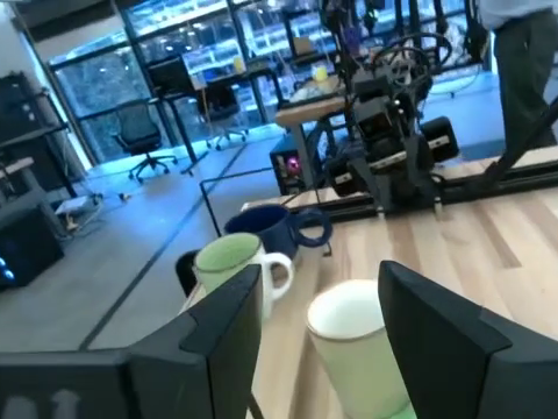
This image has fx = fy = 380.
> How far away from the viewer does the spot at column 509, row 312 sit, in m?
0.465 meters
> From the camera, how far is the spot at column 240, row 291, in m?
0.084 meters
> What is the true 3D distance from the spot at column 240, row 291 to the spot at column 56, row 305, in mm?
2959 millimeters
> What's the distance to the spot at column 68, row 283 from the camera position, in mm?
2803 millimeters
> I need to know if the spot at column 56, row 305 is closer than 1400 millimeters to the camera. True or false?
false
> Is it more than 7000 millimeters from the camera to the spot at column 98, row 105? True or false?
false
